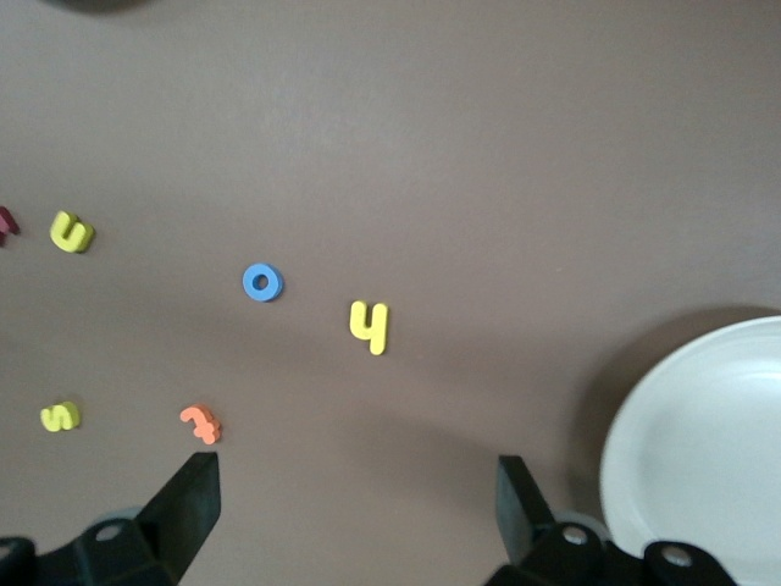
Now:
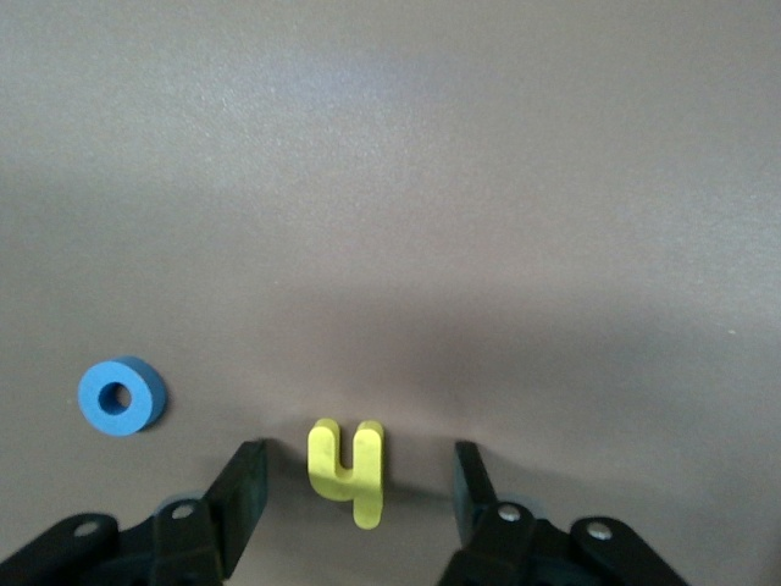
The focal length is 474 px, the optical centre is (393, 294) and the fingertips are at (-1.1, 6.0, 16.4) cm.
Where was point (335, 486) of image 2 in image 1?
[362, 332]
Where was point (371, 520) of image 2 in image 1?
[378, 350]
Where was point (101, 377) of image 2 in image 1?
[255, 271]
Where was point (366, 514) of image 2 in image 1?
[376, 347]
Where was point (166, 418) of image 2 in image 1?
[282, 295]
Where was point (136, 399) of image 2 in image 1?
[270, 283]
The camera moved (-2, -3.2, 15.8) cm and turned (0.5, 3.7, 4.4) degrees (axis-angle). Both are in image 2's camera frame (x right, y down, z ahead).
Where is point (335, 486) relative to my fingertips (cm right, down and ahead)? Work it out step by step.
In image 1: (362, 332)
Lens distortion: small
Corrected for the turn = (362, 332) rotated by (-0.5, -3.7, -4.4) degrees = (334, 340)
Disparity in y = 340 − 486 = -146 px
Pixels from centre = 340 − 294 = 46 px
Depth = (focal length × move down − pixels from centre × move ahead) / disparity = (474 × (-3.2) − 46 × 15.8) / (-146) = (-1516.8 − 726.8) / (-146) = -2243.6 / (-146) = 15.4 cm
Right of the camera = (x − centre x) × depth / focal length = (335 − 393) × 15.4 / 474 = -1.9 cm
Down from the camera = (y − centre y) × depth / focal length = (486 − 294) × 15.4 / 474 = 6.2 cm
Offset = (right, down, depth) − fingertips = (-1.9, 6.2, 15.4) − (-1.1, 6.0, 16.4) = (-0.8, 0.2, -1.0) cm
Between the fingers? yes
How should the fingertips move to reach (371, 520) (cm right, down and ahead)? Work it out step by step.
In image 1: (378, 350)
Lens distortion: small
Corrected for the turn = (378, 350) rotated by (-0.5, -3.7, -4.4) degrees = (352, 357)
Disparity in y = 357 − 520 = -163 px
Pixels from centre = 357 − 294 = 63 px
Depth = (focal length × move down − pixels from centre × move ahead) / disparity = (474 × (-3.2) − 63 × 15.8) / (-163) = (-1516.8 − 995.4) / (-163) = -2512.2 / (-163) = 15.4 cm
Right of the camera = (x − centre x) × depth / focal length = (371 − 393) × 15.4 / 474 = -0.7 cm
Down from the camera = (y − centre y) × depth / focal length = (520 − 294) × 15.4 / 474 = 7.3 cm
Offset = (right, down, depth) − fingertips = (-0.7, 7.3, 15.4) − (-1.1, 6.0, 16.4) = (0.4, 1.3, -1.0) cm
Between the fingers? maybe
